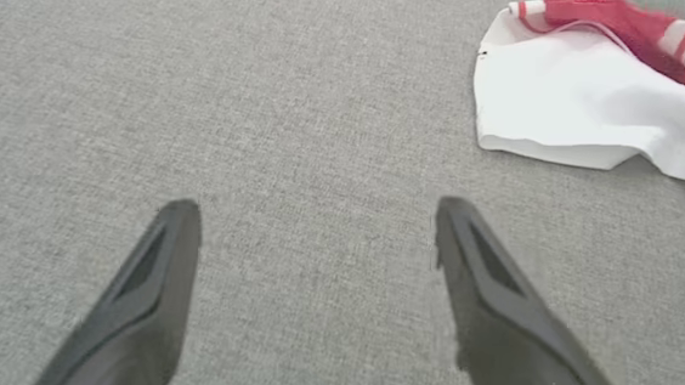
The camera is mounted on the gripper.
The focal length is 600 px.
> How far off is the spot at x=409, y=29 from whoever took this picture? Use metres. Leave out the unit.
0.307
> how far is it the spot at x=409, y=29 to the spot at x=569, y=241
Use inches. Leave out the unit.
5.6
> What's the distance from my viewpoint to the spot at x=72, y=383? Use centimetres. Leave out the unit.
6.9
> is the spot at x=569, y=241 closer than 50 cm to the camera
yes
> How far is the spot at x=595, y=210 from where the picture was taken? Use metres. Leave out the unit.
0.234
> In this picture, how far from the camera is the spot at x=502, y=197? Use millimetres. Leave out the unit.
227
